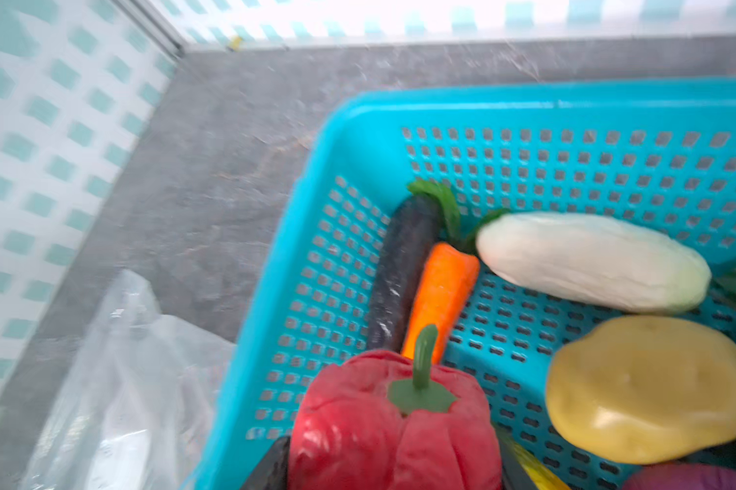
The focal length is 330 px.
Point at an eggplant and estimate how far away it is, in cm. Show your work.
Pixel: (414, 227)
Edge pixels: (377, 265), (419, 279)
Size in pixels = √((419 − 377)² + (279 − 265)²) = 44 px
True size ≈ 3.3 cm
Depth = focal length × true size / size in pixels = 330 × 3.3 / 44 = 24.8 cm
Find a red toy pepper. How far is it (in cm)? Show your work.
Pixel: (394, 478)
Edge pixels: (290, 451), (499, 451)
Size in pixels = 499 − 290 = 209 px
True size ≈ 5.0 cm
Depth = focal length × true size / size in pixels = 330 × 5.0 / 209 = 7.9 cm
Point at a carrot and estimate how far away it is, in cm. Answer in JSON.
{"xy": [450, 272], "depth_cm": 23.5}
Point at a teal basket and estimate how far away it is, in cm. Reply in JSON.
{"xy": [731, 164], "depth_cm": 16.4}
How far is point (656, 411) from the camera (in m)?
0.16
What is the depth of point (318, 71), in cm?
40.8
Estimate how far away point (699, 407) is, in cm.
15.4
